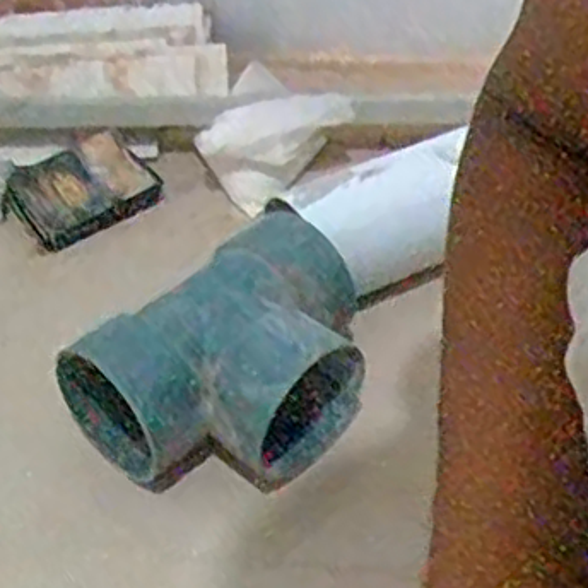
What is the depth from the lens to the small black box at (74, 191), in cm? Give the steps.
Edge pixels: (18, 218), (142, 160)
Real size across the line of sight ≈ 9.9 cm
Size in pixels = √((142 − 18)² + (218 − 160)²) = 137 px
Focal length ≈ 1000 px
Distance from the camera = focal length × real size ÷ size in pixels = 1000 × 9.9 ÷ 137 = 72.3 cm
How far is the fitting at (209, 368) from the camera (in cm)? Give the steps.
Edge pixels: (91, 444), (348, 271)
Real size across the line of sight ≈ 16.8 cm
Size in pixels = √((348 − 91)² + (444 − 271)²) = 310 px
Distance from the camera = focal length × real size ÷ size in pixels = 1000 × 16.8 ÷ 310 = 54.2 cm
